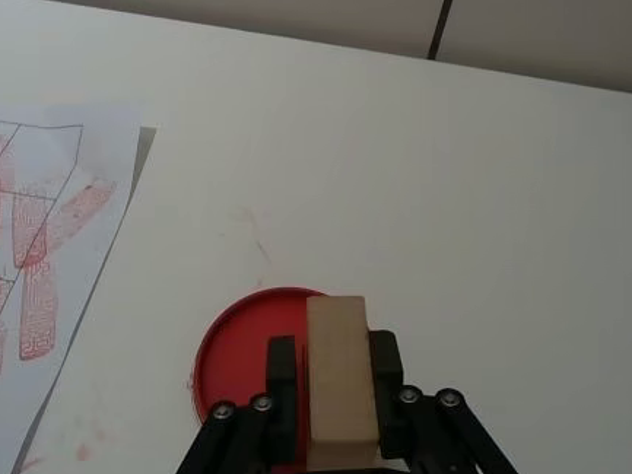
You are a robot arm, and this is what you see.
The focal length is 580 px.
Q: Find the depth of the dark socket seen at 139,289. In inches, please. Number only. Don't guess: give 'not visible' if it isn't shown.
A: not visible
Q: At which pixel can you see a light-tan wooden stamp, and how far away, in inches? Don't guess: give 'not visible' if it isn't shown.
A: 340,378, 6.1 inches
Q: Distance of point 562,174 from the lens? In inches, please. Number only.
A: 11.1
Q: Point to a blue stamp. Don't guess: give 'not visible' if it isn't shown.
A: not visible
